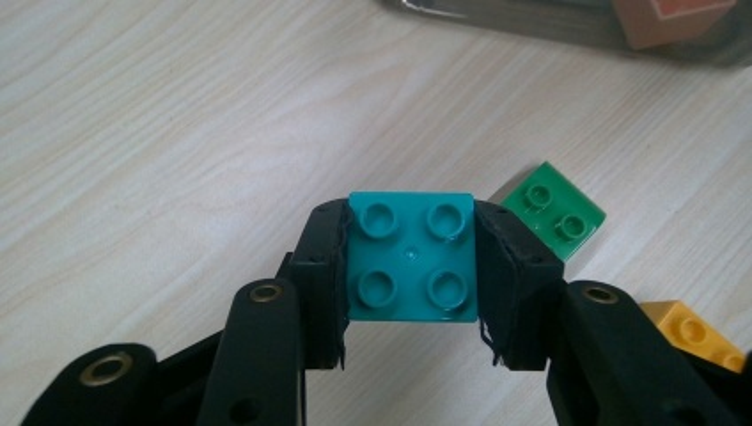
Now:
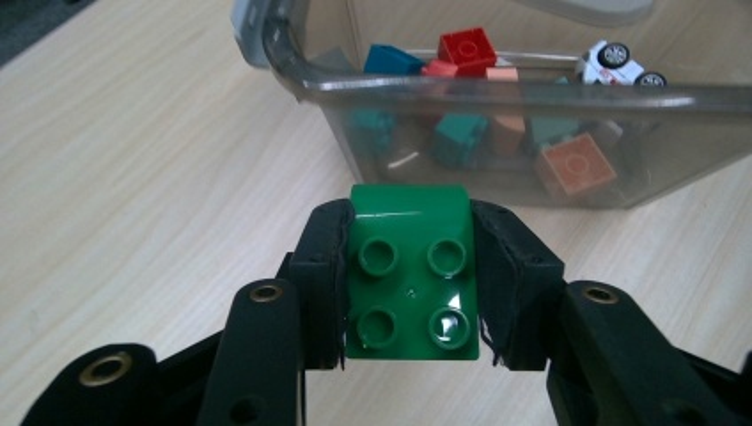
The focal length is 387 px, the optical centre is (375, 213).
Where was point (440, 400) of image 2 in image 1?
hidden
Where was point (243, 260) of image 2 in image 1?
[207, 68]
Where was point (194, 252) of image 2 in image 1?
[144, 52]
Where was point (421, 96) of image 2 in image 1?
out of view
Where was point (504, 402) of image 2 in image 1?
hidden
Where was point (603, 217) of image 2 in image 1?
[689, 79]
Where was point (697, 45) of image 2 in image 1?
out of view
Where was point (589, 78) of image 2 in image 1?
out of view
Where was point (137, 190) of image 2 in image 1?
out of view
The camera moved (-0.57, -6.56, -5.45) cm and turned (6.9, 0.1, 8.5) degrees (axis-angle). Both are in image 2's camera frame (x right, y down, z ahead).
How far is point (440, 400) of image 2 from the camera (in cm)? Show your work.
In image 1: hidden, so can't triangulate
Estimated depth ≈ 21.2 cm
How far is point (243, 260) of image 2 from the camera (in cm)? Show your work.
In image 1: (207, 68)
Lens distortion: small
Corrected for the turn = (207, 68) rotated by (-6.9, -0.1, -8.5) degrees = (196, 144)
Shift in y = 144 - 260 = -116 px
Pixels from centre = 144 - 213 = -69 px
Depth = (focal length * move down - pixels from centre * move ahead) / shift = (387 * (-6.56) - (-69) * (-5.45)) / (-116) = (-2538.72 - 376.05) / (-116) = -2914.77 / (-116) = 25.1 cm
